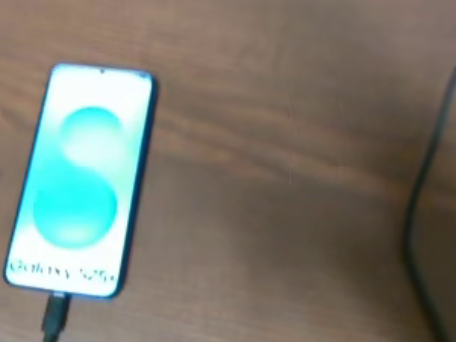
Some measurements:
Q: How wide does the phone measure in centimeters? Leave out the unit.
A: 7.5
Q: Can you tell how far the phone is from the camera in centimeters? Leave out the unit.
A: 32.1
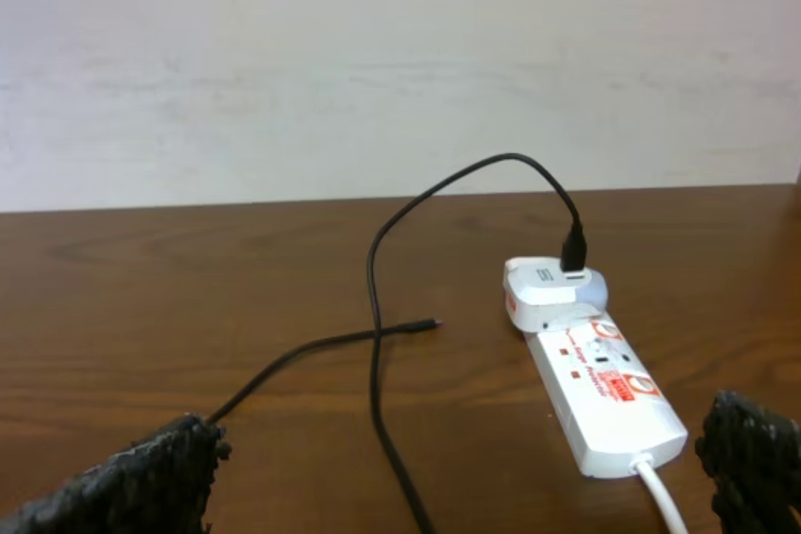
Q: How wide does the white adapter located at (622, 427) measure in centimeters? Leave out the unit.
A: 6.5
Q: Can you tell how far the white adapter located at (622, 427) is from the camera in centimeters? Leave out the unit.
A: 27.6
